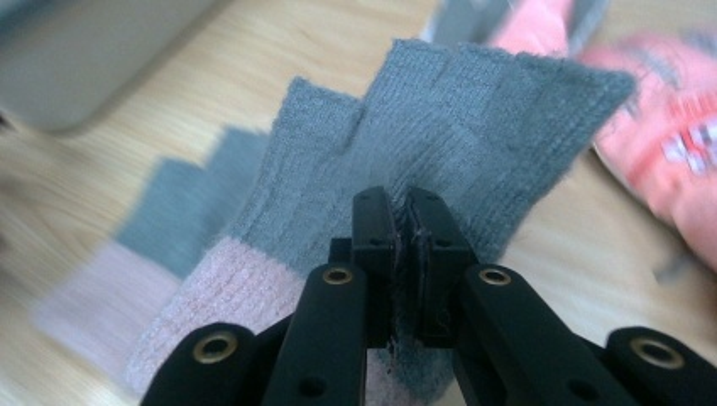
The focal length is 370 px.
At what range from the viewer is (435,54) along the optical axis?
0.138 meters

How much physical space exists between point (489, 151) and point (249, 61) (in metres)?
0.246

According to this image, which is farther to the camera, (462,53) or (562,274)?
(562,274)

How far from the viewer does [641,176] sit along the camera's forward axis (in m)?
0.192

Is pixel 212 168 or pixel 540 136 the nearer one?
pixel 540 136

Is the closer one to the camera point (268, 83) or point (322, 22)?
point (268, 83)

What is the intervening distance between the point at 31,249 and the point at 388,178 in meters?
0.238

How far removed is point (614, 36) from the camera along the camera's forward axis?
0.930 feet

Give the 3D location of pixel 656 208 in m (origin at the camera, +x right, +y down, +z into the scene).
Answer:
(0.156, 0.003, 0.190)

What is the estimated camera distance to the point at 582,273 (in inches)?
7.61

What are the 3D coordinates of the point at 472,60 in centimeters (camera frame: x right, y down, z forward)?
(4.0, -4.9, 12.7)

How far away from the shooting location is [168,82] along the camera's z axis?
0.295m

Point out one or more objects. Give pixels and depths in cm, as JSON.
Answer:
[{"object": "grey knit glove", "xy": [474, 137], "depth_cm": 12.0}]

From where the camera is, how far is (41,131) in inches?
10.58

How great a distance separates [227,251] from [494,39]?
0.205 meters

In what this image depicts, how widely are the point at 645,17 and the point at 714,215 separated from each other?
0.687ft

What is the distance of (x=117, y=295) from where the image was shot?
207mm

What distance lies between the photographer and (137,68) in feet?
0.944
